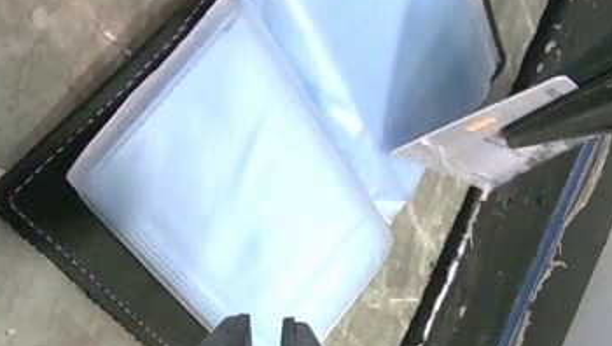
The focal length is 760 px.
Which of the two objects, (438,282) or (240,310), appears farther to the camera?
(438,282)

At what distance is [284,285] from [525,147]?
8.9 centimetres

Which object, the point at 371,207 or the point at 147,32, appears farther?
the point at 371,207

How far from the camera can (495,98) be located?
0.282 m

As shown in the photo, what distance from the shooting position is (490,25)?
26.3cm

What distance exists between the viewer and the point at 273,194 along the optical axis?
199 mm

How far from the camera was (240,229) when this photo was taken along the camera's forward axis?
0.636 feet

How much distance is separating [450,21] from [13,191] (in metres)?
0.141

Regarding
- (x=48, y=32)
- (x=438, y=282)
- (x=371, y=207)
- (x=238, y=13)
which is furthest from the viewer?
(x=438, y=282)

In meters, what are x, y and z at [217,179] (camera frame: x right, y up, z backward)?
(-0.022, -0.002, -0.185)

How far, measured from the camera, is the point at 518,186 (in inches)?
12.13

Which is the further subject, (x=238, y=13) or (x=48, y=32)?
(x=238, y=13)

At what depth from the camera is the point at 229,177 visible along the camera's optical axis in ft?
0.616

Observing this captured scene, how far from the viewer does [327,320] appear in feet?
0.739

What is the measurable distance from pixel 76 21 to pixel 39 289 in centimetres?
6.0

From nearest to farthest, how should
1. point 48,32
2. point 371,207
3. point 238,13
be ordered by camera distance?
point 48,32 < point 238,13 < point 371,207

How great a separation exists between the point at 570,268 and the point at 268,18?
226 mm

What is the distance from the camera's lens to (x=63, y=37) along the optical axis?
0.534 ft

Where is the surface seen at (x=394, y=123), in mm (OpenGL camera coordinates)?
(26, 14, -230)

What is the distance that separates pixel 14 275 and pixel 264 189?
0.213 ft

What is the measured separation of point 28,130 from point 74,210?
2.1 cm

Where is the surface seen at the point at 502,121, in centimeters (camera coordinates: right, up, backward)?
(5.9, 1.5, -22.9)

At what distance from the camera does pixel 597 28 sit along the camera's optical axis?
0.321 meters
